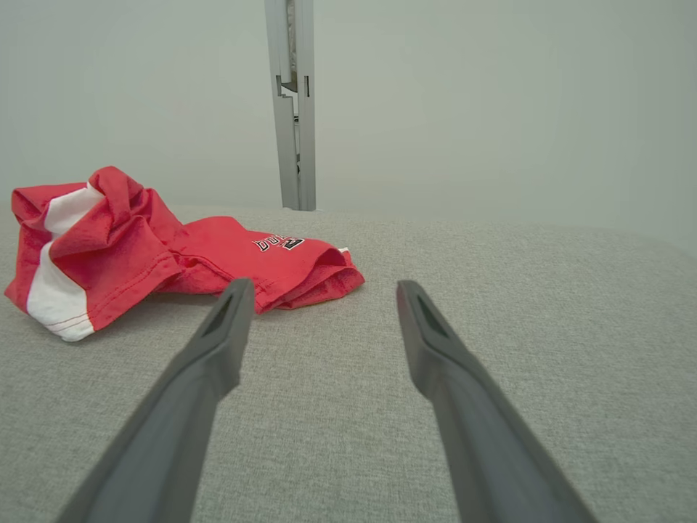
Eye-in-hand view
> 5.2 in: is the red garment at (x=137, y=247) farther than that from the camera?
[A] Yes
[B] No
A
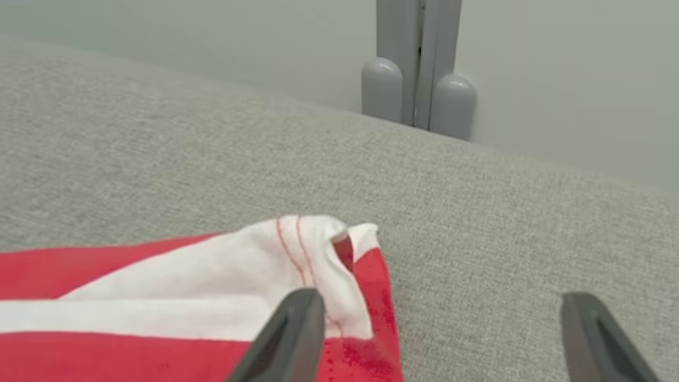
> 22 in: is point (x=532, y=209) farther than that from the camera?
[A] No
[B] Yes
A
